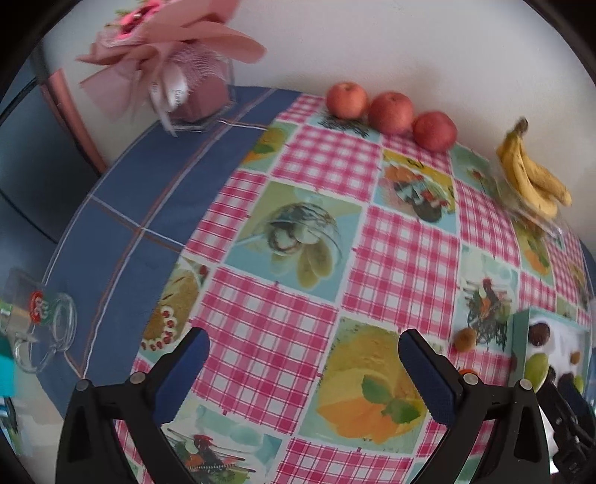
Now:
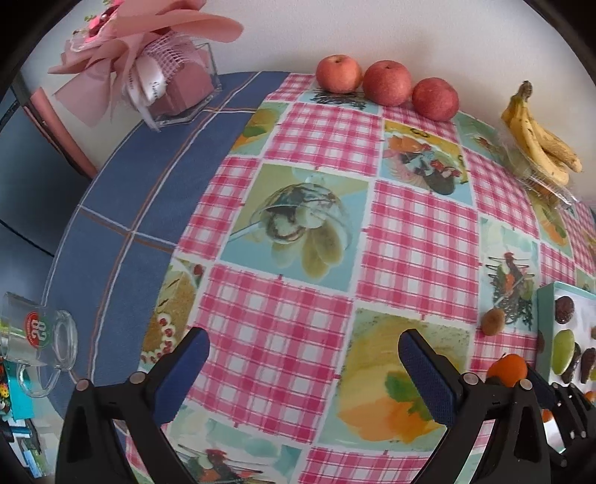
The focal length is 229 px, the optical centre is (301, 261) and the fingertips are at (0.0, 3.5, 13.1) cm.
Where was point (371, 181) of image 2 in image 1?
[365, 206]
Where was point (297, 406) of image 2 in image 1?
[282, 399]
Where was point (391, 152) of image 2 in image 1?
[386, 181]
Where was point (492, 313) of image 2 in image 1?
[465, 332]
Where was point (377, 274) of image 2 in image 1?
[361, 289]
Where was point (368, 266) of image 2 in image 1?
[354, 281]
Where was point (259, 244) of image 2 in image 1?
[260, 253]
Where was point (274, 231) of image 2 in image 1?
[274, 243]
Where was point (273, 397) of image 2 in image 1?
[261, 389]
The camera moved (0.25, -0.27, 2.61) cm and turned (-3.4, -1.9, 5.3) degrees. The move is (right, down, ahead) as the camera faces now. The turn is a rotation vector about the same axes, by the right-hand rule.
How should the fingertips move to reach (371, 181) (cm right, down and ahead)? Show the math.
In image 1: (365, 206)
Lens distortion: small
Corrected for the turn = (365, 206) rotated by (3.4, 1.9, -5.3) degrees = (368, 185)
Parallax in y = 185 − 181 = 4 px, too small to triangulate
Depth by eye ≈ 20.8 cm
Right of the camera ≈ 6.9 cm
Down from the camera ≈ -7.9 cm
From the fingertips = (right, down, depth) − fingertips = (6.9, -7.9, 20.8) − (0.0, 3.5, 13.1) = (6.9, -11.4, 7.7) cm
Would closing now pinch that exact spot? no
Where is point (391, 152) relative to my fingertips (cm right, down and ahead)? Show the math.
In image 1: (386, 181)
Lens distortion: too large to triangulate
Depth by eye ≈ 21.9 cm
Right of the camera ≈ 9.9 cm
Down from the camera ≈ -12.0 cm
From the fingertips = (right, down, depth) − fingertips = (9.9, -12.0, 21.9) − (0.0, 3.5, 13.1) = (9.9, -15.5, 8.8) cm
Would closing now pinch that exact spot? no
